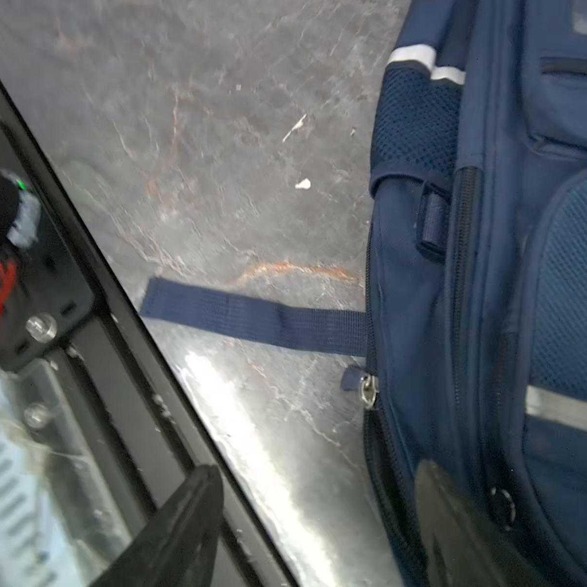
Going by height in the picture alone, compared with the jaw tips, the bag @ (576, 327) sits higher.
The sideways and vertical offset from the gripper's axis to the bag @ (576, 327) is 10.1 cm to the right and 2.0 cm up.
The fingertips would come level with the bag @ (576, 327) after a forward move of 4.3 cm.
